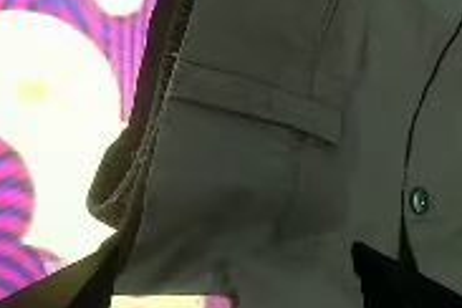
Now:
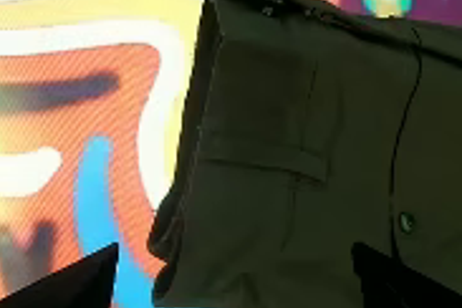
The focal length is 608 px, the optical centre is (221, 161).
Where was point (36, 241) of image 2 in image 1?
out of view
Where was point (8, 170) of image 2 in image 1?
out of view
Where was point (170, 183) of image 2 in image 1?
[123, 121]
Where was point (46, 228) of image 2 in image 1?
out of view
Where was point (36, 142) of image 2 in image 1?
out of view
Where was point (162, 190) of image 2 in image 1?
[112, 131]
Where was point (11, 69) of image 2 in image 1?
out of view
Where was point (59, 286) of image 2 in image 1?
on the gripper
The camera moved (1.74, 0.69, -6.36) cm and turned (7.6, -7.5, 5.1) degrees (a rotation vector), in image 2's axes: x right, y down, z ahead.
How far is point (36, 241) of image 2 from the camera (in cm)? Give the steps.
In image 1: out of view, so can't triangulate
Depth ≈ 27.3 cm
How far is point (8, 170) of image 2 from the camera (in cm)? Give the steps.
In image 1: out of view, so can't triangulate
Depth ≈ 26.9 cm
